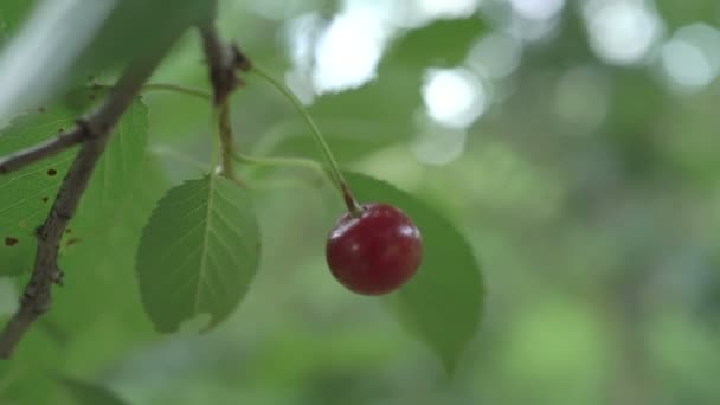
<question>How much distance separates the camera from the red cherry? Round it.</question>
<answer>The camera is 26 cm from the red cherry.</answer>
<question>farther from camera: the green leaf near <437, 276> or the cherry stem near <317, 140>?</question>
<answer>I'd go with the green leaf.</answer>
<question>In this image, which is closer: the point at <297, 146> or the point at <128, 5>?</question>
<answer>That would be the point at <128, 5>.</answer>
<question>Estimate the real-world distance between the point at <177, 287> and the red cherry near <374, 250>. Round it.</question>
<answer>5 cm</answer>
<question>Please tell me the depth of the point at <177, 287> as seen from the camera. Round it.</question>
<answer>Approximately 27 cm.</answer>
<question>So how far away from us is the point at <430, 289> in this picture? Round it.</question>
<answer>Roughly 31 cm from the viewpoint.</answer>
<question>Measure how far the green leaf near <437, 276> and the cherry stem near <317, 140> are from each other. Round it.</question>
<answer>About 6 cm.</answer>
